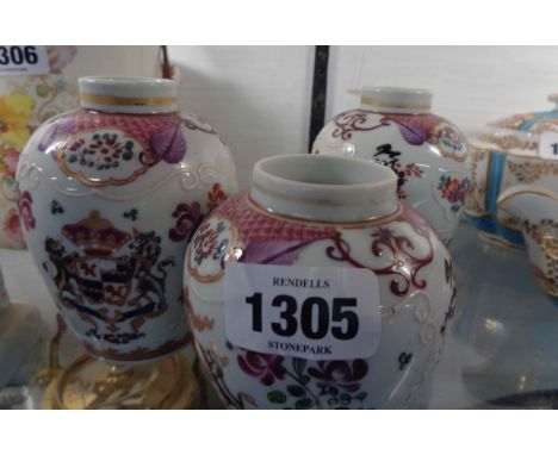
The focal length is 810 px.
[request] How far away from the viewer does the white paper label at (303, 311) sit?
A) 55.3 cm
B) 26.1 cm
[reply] B) 26.1 cm
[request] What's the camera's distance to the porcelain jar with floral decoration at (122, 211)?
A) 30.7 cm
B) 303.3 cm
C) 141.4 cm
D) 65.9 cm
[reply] A) 30.7 cm
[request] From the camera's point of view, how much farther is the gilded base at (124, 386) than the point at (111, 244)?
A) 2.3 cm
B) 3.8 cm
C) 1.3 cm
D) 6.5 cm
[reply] D) 6.5 cm
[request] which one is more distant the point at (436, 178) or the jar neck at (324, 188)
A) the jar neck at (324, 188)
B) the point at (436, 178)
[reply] B) the point at (436, 178)
